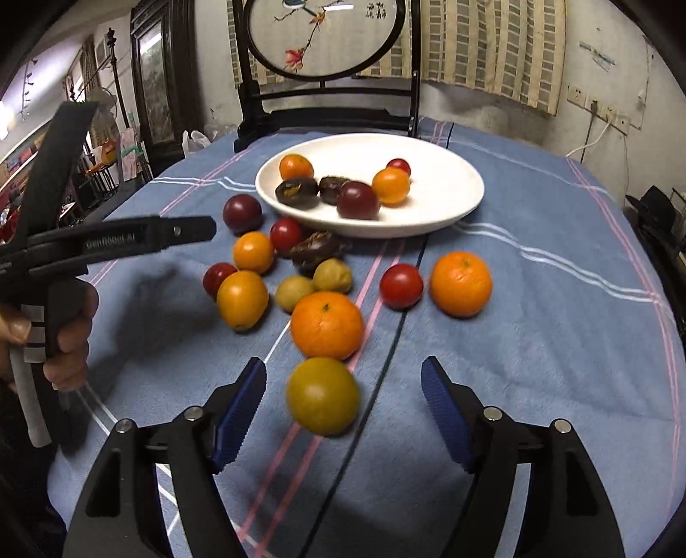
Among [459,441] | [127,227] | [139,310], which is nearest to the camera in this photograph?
[459,441]

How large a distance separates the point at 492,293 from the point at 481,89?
3.242 feet

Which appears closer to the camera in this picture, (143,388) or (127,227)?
(127,227)

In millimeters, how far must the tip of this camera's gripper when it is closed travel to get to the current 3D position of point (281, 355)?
56

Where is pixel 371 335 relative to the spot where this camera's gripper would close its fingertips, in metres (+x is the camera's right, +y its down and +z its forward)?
(0.017, -0.008, 0.044)

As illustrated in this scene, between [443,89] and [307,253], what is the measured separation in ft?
3.519

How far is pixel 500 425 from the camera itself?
65 millimetres

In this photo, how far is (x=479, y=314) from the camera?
177 millimetres

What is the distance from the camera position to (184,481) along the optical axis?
0.043 meters

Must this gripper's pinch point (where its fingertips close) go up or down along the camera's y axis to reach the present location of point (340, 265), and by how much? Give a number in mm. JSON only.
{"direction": "up", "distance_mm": 55}

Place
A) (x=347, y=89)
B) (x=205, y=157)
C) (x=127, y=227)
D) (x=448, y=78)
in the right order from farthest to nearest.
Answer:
1. (x=448, y=78)
2. (x=205, y=157)
3. (x=347, y=89)
4. (x=127, y=227)

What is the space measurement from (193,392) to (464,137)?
619mm

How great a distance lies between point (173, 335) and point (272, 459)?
0.125 m

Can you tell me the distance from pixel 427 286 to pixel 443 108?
105.6 centimetres

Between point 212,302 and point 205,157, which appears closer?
point 212,302

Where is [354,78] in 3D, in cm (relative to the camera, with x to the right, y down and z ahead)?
(4.2, -86.7, 81.3)

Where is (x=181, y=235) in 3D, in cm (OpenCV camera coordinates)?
(-10.0, -3.5, 13.7)

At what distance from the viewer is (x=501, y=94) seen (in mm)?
586

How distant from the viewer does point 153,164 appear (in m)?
1.374

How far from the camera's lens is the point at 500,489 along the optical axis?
0.138ft

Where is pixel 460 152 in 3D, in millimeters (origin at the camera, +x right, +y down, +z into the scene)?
(211, -253, 397)

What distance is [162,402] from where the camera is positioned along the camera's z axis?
0.139 meters

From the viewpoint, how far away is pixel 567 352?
146 millimetres

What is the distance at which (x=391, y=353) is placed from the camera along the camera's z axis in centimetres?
16.4

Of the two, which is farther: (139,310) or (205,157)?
(205,157)

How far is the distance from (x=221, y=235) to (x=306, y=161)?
0.422ft

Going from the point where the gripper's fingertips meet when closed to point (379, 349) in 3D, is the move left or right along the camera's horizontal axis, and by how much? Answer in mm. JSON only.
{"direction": "right", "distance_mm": 21}
